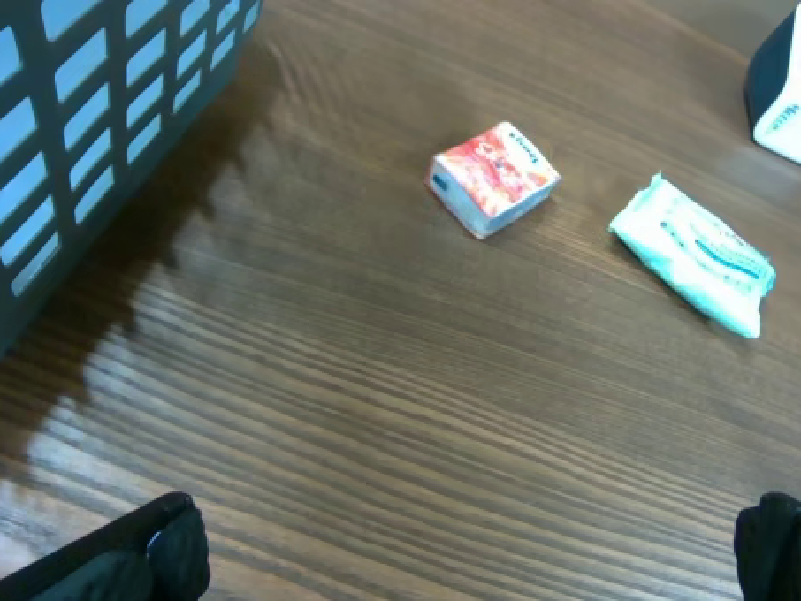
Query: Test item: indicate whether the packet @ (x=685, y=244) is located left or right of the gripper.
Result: right
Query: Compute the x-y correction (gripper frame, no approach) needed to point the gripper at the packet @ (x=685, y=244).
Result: 13.8 cm to the right, 5.2 cm down
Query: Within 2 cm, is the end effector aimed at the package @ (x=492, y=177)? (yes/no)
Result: yes
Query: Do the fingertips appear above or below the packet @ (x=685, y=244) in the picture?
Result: below
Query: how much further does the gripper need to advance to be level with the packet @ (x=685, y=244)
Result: 29.8 cm
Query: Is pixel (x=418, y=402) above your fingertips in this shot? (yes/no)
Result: yes
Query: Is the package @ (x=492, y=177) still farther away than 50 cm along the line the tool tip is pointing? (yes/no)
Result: no
